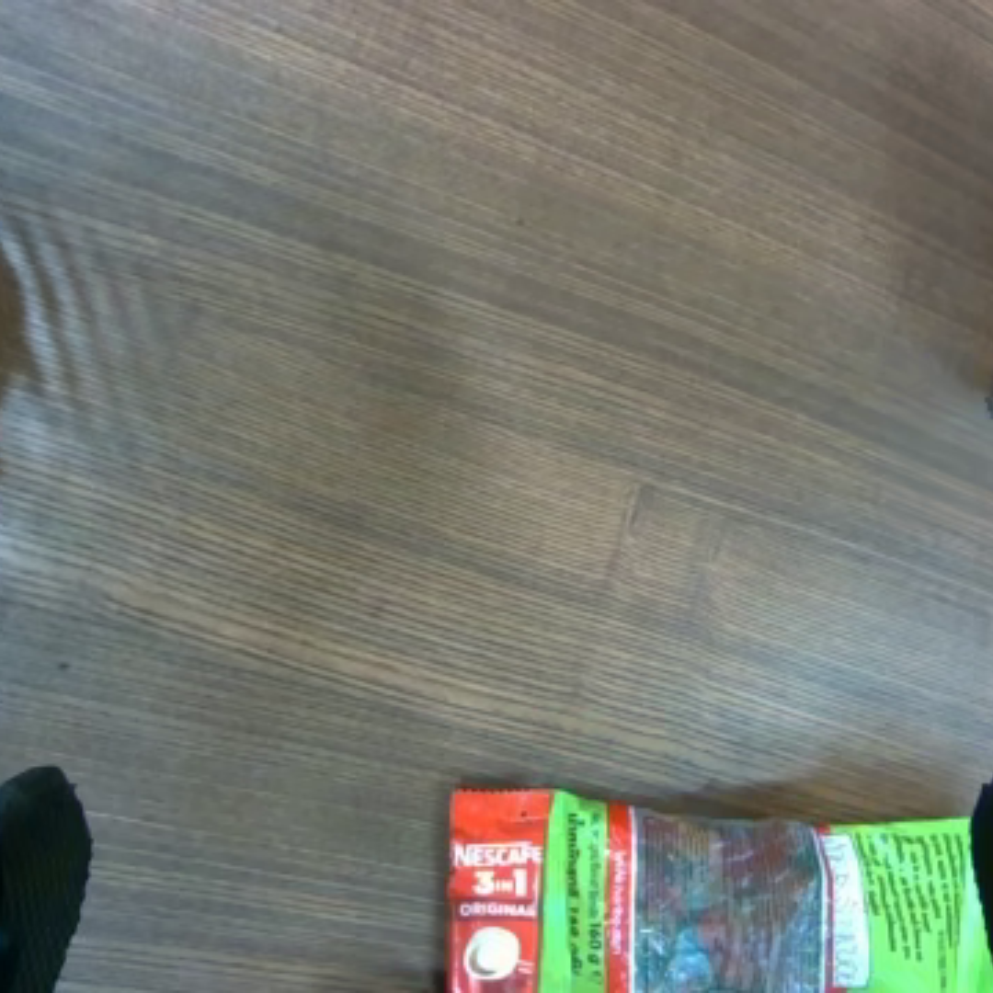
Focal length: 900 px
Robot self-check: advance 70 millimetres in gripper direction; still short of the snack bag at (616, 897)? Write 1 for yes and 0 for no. 1
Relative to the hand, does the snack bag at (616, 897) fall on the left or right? Right, no doubt.
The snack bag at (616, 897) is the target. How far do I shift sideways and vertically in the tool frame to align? Go 28 millimetres right and 186 millimetres down.
